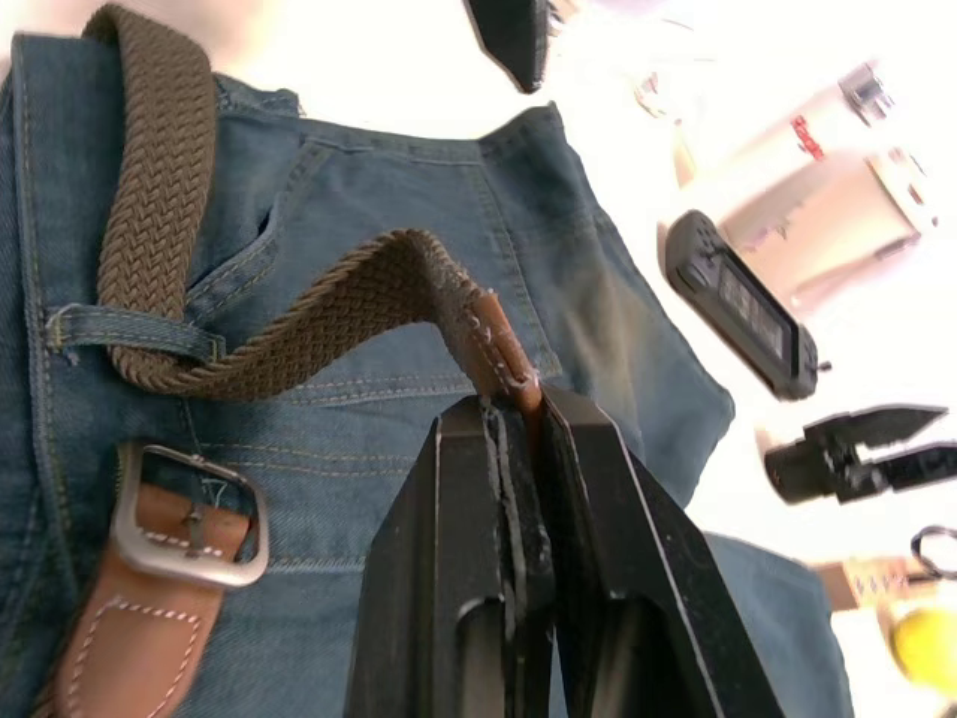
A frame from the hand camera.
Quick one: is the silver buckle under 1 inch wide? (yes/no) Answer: no
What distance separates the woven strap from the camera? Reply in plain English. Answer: Looks like 4.7 inches.
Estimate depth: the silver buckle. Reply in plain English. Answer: The silver buckle sits about 5.6 inches away.
